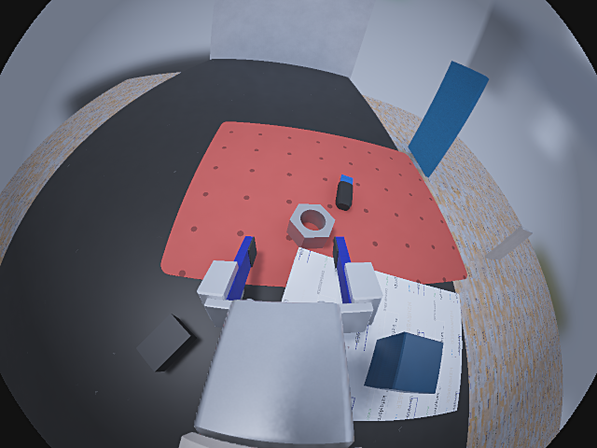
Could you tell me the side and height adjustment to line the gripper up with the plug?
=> 5.4 cm right; 1.4 cm up.
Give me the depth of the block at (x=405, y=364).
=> 9.2 cm.
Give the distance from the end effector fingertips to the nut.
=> 5.3 cm.
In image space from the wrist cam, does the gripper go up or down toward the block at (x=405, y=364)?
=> Down.
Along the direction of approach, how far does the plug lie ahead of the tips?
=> 8.7 cm.
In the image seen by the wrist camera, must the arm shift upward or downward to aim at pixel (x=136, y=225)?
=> Up.
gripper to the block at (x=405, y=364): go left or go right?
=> Right.
